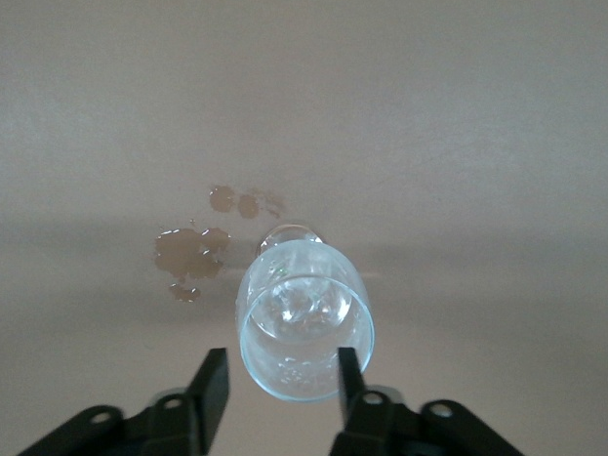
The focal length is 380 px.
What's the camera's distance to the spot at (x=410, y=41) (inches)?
13.8 inches.
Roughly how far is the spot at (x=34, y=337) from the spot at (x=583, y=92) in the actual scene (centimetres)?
58.6 centimetres.
